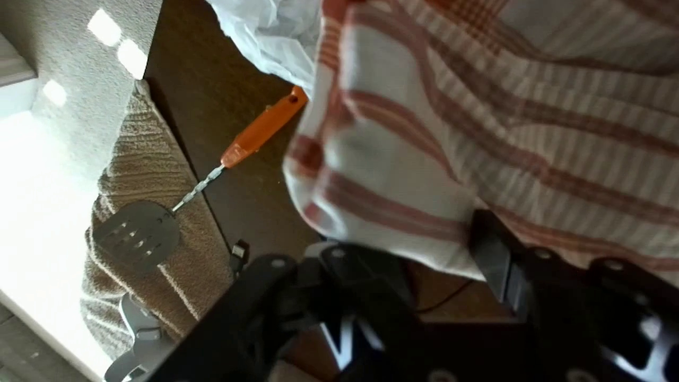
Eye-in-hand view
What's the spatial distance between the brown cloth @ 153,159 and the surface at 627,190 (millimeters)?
363 millimeters.

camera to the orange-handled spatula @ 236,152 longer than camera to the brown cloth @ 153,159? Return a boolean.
False

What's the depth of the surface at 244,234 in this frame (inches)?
14.9 inches.

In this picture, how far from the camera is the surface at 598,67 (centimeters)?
16.2 centimeters.

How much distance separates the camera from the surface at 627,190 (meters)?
0.158 meters.

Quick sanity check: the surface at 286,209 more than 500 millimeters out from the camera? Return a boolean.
False

